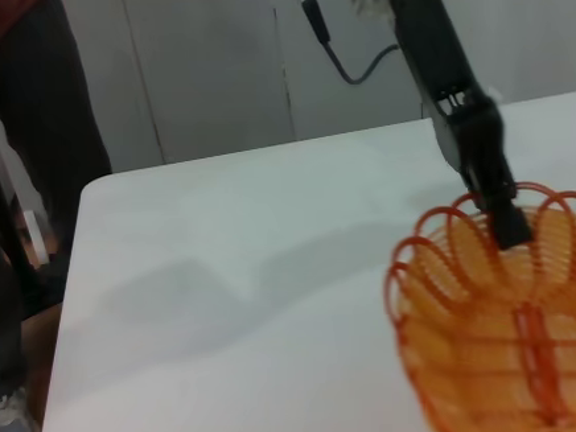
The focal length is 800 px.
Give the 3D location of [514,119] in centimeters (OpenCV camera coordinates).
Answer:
(22.9, -9.8, 79.6)

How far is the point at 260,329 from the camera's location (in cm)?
53.7

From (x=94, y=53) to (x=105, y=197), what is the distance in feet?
4.61

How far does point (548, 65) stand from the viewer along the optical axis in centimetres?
130.8

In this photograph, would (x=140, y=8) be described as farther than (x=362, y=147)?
Yes

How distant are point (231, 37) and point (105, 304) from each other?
1532mm

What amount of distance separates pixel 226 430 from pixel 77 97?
1.17 metres

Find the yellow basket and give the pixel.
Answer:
(551,348)

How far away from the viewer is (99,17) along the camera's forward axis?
79.02 inches

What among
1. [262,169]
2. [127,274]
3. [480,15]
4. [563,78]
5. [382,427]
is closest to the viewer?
[382,427]

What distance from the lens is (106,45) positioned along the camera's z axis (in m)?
2.04

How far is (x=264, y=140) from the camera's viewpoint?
2.18 m

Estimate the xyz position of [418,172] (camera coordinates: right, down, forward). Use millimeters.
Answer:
(117, -39, 714)

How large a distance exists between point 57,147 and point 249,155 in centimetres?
84.2

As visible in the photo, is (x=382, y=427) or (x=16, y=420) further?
(x=16, y=420)

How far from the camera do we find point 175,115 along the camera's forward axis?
2.14 m

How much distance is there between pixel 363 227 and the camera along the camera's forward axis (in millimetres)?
639

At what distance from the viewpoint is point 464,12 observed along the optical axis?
162.8 centimetres
